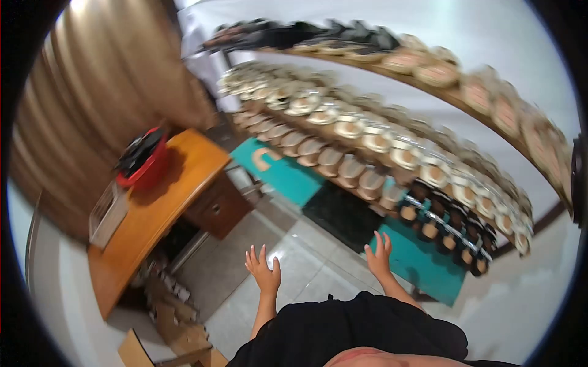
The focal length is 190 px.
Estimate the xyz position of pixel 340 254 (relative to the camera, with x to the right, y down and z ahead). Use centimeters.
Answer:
(29.8, 51.7, 125.0)

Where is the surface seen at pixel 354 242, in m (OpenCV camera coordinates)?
(0.265, 0.291, 0.844)

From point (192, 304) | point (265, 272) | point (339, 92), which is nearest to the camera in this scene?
point (265, 272)

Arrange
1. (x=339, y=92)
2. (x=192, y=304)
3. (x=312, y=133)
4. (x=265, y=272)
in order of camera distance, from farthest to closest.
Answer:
(x=192, y=304) → (x=312, y=133) → (x=339, y=92) → (x=265, y=272)

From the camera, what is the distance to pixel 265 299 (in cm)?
43.2

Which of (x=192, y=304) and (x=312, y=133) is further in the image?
(x=192, y=304)

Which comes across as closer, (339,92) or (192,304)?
(339,92)

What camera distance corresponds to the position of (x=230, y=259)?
4.823ft

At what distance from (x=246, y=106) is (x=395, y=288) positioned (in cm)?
108.5

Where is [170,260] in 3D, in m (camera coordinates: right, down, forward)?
(-1.130, 0.695, 1.271)

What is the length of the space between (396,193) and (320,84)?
47.9 centimetres

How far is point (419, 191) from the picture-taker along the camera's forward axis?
59.2 cm

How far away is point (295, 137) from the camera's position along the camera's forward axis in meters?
0.795

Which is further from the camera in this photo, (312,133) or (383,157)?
(312,133)

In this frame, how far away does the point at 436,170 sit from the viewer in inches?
16.36

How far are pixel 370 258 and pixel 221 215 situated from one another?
113.0 centimetres

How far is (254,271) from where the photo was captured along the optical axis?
48.2 cm

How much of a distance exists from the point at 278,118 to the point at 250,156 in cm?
43.2

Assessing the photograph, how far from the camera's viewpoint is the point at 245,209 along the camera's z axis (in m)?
1.536

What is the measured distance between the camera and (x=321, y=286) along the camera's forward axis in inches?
47.44

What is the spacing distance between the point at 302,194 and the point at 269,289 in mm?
555

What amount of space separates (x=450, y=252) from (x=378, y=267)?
0.330 metres

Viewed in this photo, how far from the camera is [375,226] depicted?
825mm
